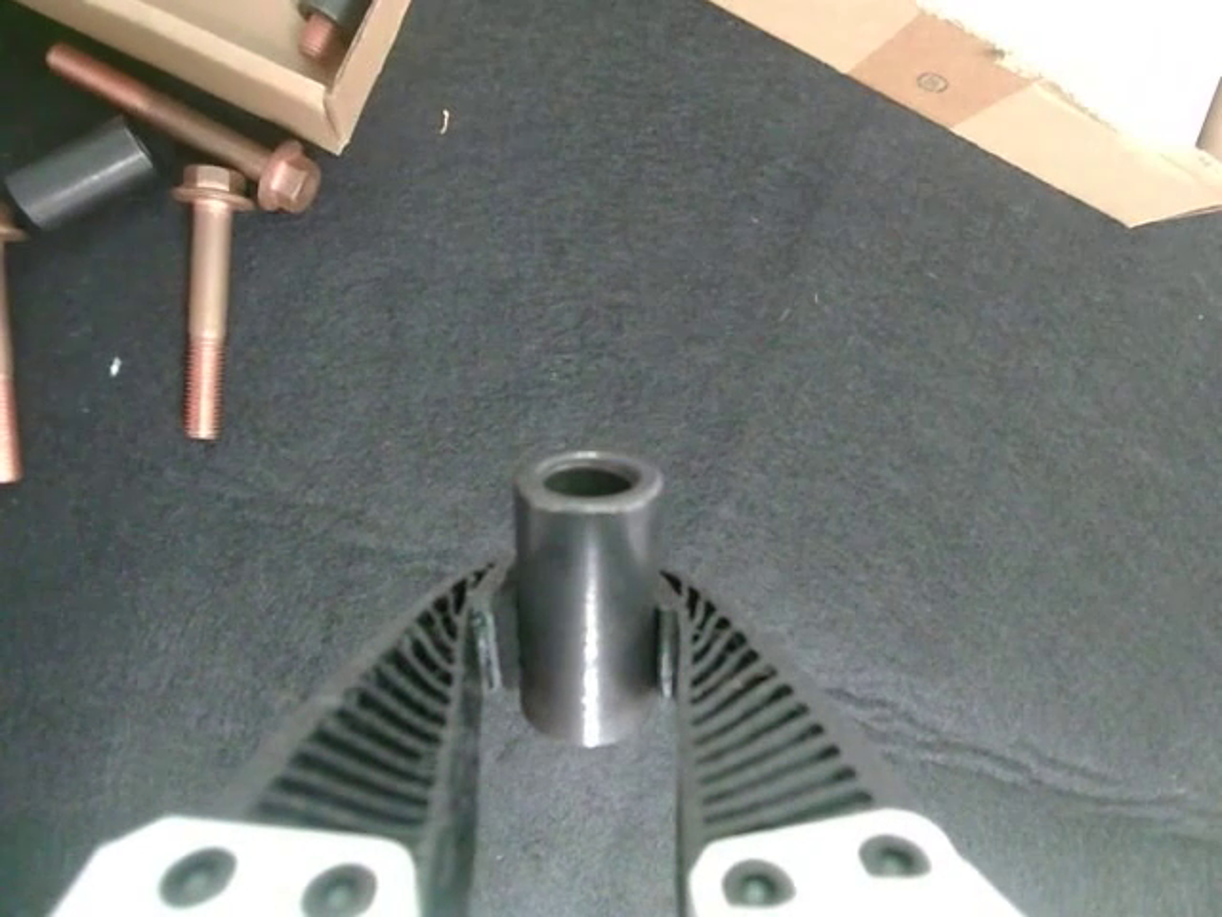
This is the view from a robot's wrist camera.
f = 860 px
true length of the dark grey metal sleeve at (100, 167) ... 1.4 inches
